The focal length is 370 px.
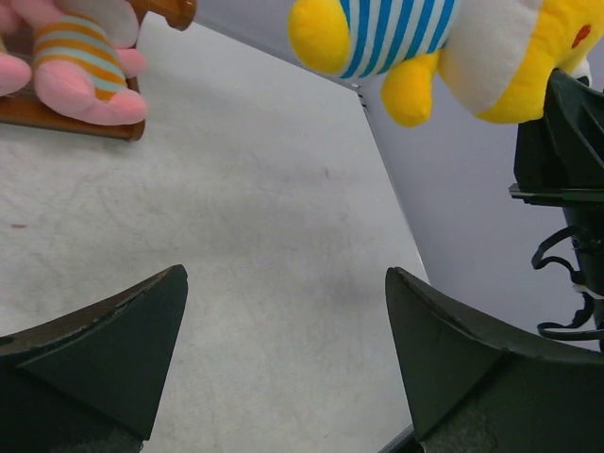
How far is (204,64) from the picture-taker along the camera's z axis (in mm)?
570

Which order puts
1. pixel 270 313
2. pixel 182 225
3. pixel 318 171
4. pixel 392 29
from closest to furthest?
pixel 392 29 → pixel 182 225 → pixel 270 313 → pixel 318 171

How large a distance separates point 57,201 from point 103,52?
0.147 metres

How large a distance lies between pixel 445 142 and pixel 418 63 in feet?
2.269

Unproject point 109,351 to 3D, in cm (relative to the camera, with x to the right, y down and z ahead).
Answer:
(-4.6, 2.9, 9.0)

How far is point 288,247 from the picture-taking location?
1.787 ft

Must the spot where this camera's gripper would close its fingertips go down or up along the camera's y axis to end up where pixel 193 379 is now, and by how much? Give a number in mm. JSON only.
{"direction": "down", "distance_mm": 135}

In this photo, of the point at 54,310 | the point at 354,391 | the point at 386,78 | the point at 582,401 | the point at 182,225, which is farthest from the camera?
the point at 354,391

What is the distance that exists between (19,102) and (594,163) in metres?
0.457

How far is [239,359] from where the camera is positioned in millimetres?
421

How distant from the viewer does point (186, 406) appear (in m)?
0.362

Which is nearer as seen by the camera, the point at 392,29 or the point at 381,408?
the point at 392,29

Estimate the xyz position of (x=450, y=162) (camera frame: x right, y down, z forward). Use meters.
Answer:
(0.341, -0.154, 0.836)

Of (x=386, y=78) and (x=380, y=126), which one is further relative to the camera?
(x=380, y=126)

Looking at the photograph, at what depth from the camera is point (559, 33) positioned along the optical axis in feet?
0.627

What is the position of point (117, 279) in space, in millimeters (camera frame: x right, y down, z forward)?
(-180, 48, 363)

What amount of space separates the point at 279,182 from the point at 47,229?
1.076ft

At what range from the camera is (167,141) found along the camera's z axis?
0.467 metres

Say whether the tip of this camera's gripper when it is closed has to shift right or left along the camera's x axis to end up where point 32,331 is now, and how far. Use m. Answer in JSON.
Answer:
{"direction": "left", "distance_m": 0.055}

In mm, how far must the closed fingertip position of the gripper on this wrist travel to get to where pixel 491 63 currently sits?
163

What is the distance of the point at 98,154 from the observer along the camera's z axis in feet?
1.304

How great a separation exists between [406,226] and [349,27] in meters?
0.671

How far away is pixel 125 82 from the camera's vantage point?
14.51 inches

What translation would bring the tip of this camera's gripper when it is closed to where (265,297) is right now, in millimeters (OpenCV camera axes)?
(-40, 69, 332)

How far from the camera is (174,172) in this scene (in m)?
0.456

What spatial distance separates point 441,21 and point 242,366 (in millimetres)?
376
